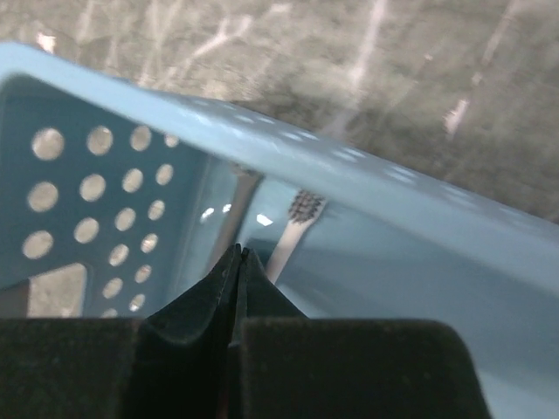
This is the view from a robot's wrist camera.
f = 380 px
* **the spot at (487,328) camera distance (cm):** 12.7
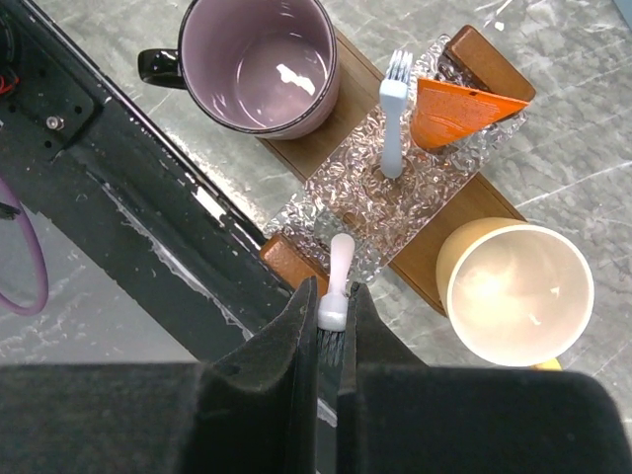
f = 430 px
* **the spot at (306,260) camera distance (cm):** 27.9
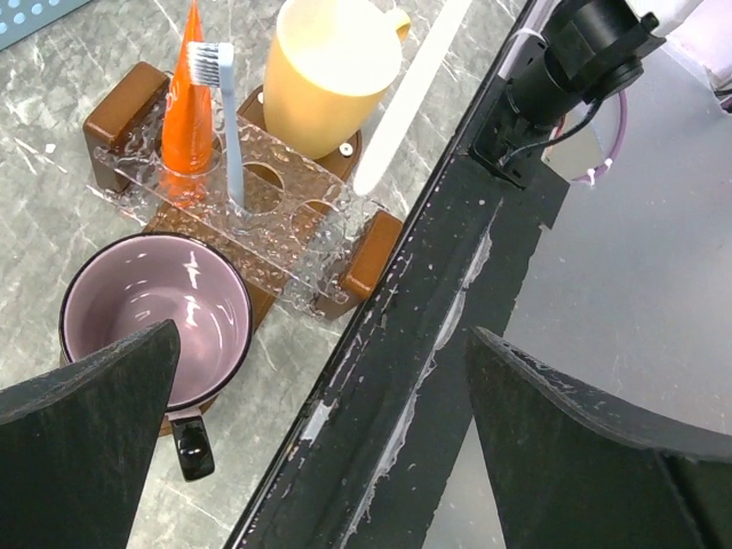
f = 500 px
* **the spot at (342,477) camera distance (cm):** 35.1
